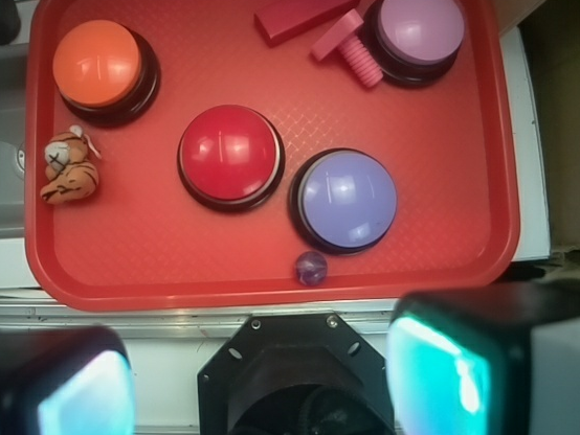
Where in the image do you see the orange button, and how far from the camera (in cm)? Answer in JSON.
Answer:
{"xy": [98, 64], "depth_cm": 25.1}

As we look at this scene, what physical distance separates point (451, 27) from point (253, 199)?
21.7 centimetres

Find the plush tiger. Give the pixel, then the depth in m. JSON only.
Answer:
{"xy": [69, 167], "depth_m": 0.250}

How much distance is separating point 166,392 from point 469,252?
284 millimetres

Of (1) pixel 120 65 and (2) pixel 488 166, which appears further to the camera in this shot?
(2) pixel 488 166

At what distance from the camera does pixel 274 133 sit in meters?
0.278

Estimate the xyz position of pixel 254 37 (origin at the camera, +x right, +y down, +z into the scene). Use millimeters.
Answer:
(-30, -161, 303)

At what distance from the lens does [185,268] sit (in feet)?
0.924

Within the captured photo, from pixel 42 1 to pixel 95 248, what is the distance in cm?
23.1

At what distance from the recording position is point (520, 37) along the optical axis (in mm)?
335

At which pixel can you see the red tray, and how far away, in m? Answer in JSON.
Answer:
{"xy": [270, 271], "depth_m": 0.287}

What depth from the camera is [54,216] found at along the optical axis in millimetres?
274

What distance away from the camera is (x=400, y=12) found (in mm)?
282

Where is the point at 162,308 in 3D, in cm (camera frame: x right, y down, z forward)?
(-10.2, 7.4, 27.0)

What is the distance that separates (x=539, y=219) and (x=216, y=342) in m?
0.310

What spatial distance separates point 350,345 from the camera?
10.24 inches

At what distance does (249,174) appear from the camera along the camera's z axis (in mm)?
263

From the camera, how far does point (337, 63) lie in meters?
0.308

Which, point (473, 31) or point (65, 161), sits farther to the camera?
point (473, 31)

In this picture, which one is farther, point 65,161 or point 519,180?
point 519,180
